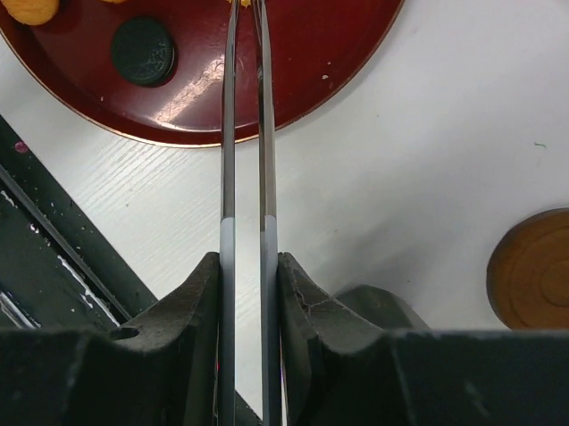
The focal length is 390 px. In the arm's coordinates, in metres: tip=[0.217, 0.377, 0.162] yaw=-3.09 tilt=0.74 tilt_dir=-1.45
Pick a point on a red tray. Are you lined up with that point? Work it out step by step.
Red tray: at (327, 31)
Spot straight below the gripper: (263, 207)
Error right in the image ≈ 0.045 m
Error up in the image ≈ 0.127 m
Image right, in the arm's axes = (cos(yaw), sin(yaw)) = (cos(-3.09), sin(-3.09)) = (-0.999, -0.052)
Image up, in the arm's axes = (-sin(yaw), cos(yaw)) = (0.052, -0.999)
Move = error right · image right + error up · image up = 0.045 · (-0.999, -0.052) + 0.127 · (0.052, -0.999) = (-0.038, -0.129) m
New position = tip + move = (0.217, 0.377) + (-0.038, -0.129) = (0.179, 0.248) m
Length of the move = √((-0.038)² + (-0.129)²) = 0.134 m
Lined up (within 0.02 m)? 0.134 ≥ 0.02, so no
